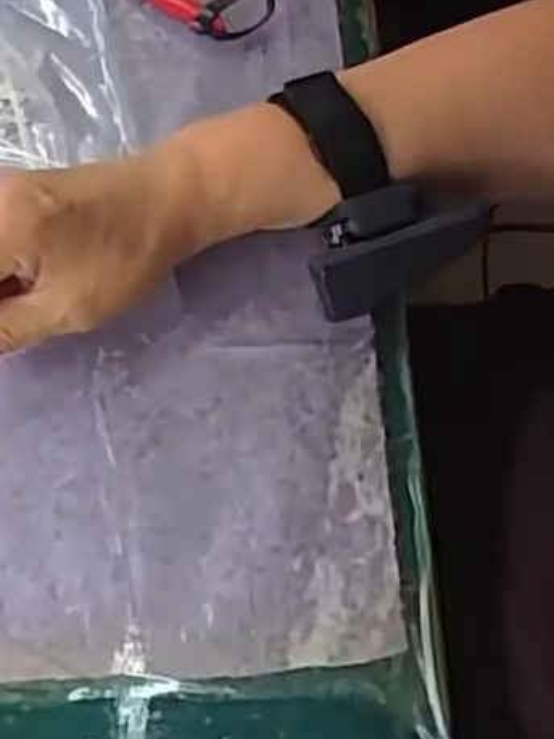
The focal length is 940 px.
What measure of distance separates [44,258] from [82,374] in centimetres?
7.5

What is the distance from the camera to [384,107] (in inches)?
14.64

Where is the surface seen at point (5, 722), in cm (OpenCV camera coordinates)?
(-10.2, 12.9, 36.7)

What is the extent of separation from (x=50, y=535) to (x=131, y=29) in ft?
0.80

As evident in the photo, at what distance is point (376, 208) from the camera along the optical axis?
1.191 ft

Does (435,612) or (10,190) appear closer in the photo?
(10,190)

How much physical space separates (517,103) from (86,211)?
188mm

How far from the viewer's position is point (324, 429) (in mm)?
396

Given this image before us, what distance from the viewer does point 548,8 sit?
1.301ft

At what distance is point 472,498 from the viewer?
1.412ft

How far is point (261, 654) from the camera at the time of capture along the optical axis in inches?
14.80

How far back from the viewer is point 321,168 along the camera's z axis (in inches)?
14.38

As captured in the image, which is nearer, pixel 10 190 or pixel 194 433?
pixel 10 190

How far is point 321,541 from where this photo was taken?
387 mm

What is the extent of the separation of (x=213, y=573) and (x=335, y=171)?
0.16 m

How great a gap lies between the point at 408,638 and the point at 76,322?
0.562 feet

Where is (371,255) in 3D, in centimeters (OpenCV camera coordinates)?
(3.6, -4.5, 36.5)

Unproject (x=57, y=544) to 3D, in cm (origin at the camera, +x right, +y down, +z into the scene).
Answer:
(-8.8, 6.8, 38.2)

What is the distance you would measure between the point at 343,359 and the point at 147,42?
186 mm

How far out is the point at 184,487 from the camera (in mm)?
389
